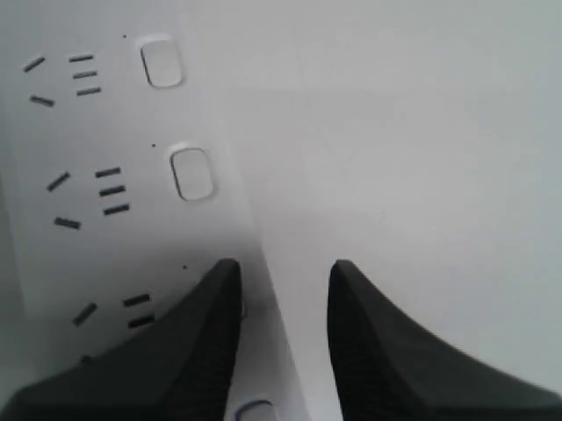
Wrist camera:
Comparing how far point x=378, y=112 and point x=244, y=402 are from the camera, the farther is point x=378, y=112.
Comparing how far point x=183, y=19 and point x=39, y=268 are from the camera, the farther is point x=183, y=19.
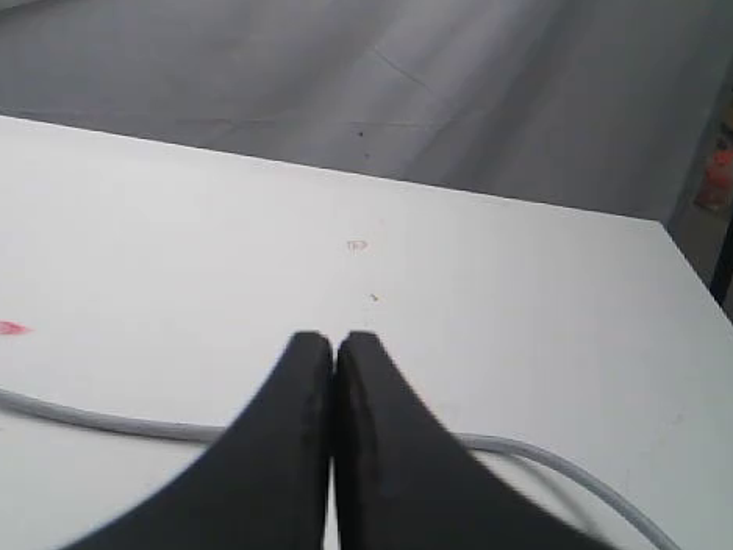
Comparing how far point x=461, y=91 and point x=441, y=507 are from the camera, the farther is point x=461, y=91.
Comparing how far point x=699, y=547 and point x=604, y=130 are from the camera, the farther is point x=604, y=130.
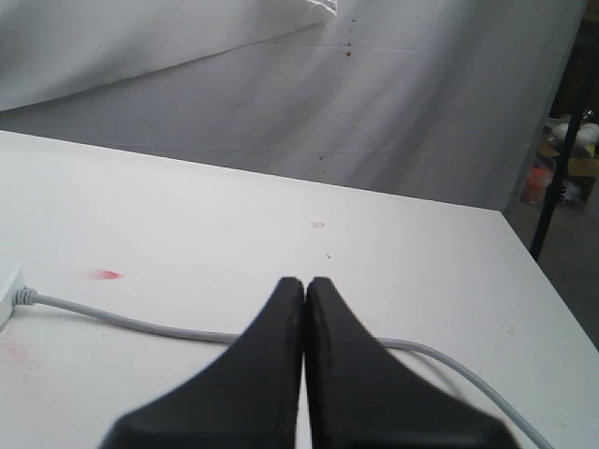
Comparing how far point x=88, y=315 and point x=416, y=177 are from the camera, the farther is point x=416, y=177.
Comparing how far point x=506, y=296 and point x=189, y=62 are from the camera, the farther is point x=189, y=62.
